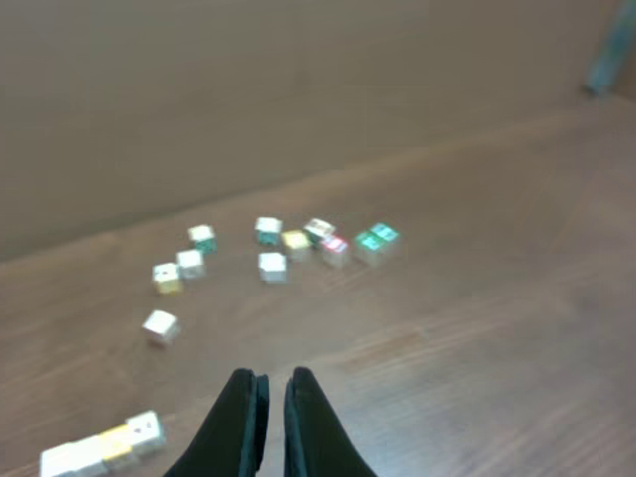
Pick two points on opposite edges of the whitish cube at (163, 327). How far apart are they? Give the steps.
Actual span ~ 4.4 cm
Edges: (148, 317), (175, 336)
Span in pixels = sqrt((175 - 148)**2 + (336 - 317)**2) = 33 px
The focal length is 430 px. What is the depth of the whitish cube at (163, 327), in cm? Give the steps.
Depth = focal length * actual span / span in pixels = 430 * 4.4 / 33 = 57.3 cm
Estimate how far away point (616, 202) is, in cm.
69.8
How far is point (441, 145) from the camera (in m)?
0.867
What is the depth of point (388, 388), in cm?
49.8
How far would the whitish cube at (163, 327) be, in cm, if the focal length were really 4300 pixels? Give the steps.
Depth = focal length * actual span / span in pixels = 4300 * 4.4 / 33 = 573.3 cm
